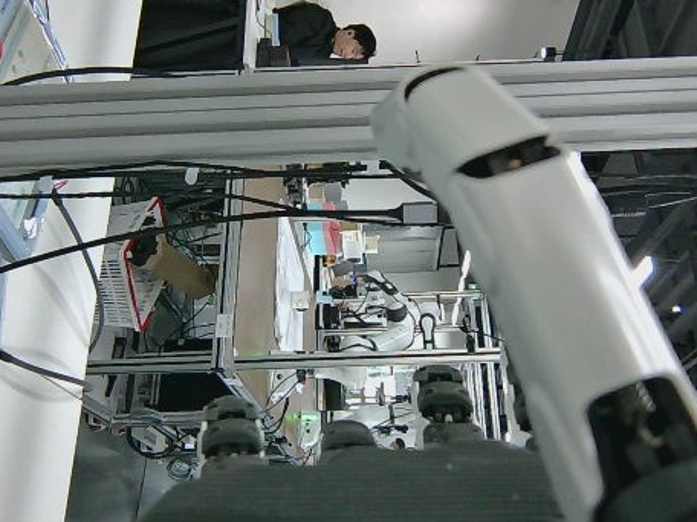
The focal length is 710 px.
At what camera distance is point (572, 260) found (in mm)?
118

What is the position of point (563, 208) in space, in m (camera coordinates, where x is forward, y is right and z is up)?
(0.125, 0.038, 0.009)

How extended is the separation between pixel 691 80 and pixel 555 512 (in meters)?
0.437

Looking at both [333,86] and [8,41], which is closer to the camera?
[333,86]

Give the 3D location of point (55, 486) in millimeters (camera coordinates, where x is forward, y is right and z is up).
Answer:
(1042, -422, -326)

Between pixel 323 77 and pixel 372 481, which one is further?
pixel 323 77

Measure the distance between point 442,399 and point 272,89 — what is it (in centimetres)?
32.3

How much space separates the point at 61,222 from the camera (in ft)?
3.605

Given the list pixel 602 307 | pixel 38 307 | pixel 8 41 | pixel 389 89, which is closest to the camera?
pixel 602 307

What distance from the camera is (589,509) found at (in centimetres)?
10.2

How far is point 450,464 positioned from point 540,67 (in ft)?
1.315

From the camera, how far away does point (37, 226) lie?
827 mm

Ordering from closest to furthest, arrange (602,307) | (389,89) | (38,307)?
(602,307) < (389,89) < (38,307)

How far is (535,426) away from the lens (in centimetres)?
11.3

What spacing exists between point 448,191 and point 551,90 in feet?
1.056

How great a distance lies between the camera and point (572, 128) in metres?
0.470

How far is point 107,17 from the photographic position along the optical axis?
4.353 feet

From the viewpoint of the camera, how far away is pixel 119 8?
54.78 inches

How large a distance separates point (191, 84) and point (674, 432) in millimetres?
450

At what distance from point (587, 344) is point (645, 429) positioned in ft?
0.050

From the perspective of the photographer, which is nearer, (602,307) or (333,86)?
(602,307)

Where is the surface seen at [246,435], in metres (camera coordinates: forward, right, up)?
(0.199, -0.028, -0.049)

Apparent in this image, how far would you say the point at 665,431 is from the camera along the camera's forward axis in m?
0.102
